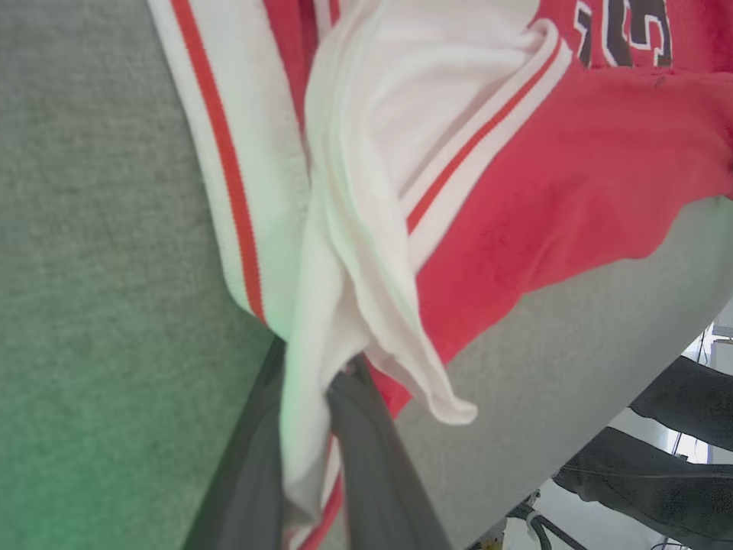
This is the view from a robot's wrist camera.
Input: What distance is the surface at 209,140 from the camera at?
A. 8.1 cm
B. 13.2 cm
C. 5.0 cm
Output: A
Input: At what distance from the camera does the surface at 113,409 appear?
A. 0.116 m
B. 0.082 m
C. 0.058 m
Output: B
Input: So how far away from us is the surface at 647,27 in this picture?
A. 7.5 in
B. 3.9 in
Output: A
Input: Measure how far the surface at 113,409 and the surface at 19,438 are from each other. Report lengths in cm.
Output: 2.0 cm.
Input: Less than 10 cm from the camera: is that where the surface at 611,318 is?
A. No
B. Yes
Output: A
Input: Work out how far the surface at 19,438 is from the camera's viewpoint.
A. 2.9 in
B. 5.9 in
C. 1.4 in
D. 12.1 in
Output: A
